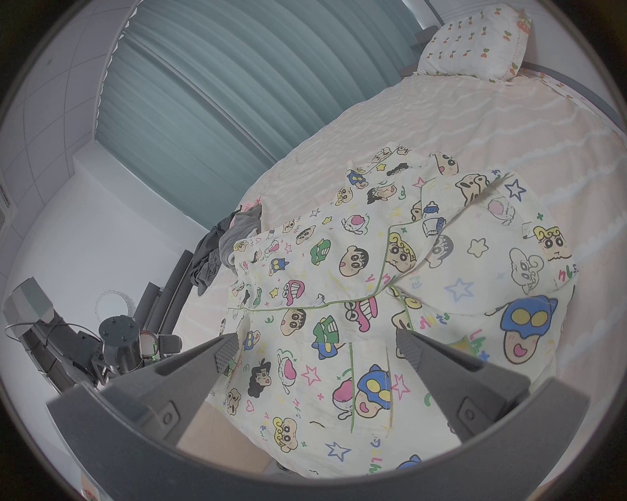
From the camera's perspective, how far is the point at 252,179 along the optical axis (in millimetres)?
1673

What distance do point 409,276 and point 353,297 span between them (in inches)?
2.77

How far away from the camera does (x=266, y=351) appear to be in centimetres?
24.2

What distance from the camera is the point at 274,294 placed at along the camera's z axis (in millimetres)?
303

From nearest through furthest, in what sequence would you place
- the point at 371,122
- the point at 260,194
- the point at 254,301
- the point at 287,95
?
the point at 254,301 → the point at 371,122 → the point at 260,194 → the point at 287,95

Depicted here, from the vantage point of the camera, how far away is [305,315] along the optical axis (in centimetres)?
23.7

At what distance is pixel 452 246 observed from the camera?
0.497 feet

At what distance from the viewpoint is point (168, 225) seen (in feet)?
6.351

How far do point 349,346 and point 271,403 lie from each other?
14.5cm

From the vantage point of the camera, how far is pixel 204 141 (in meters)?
1.326

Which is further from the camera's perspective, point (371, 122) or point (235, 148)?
point (235, 148)

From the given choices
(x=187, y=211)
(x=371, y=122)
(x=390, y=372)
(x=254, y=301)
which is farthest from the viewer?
(x=187, y=211)

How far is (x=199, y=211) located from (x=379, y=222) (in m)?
2.577

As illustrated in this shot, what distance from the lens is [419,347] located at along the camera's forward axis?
65 mm

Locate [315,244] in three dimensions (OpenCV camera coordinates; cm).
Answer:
(0.4, -1.2, 29.6)

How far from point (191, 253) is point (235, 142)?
165.5cm

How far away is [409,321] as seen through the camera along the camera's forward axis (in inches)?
5.12

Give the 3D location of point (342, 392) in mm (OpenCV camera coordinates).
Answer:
(30, 148, 143)

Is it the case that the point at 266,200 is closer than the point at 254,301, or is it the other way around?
the point at 254,301

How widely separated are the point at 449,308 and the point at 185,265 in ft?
8.692

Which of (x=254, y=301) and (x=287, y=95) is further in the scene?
(x=287, y=95)

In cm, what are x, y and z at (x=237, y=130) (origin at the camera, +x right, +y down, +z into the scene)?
(-69.0, -109.6, 125.8)

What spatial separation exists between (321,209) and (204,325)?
523 millimetres
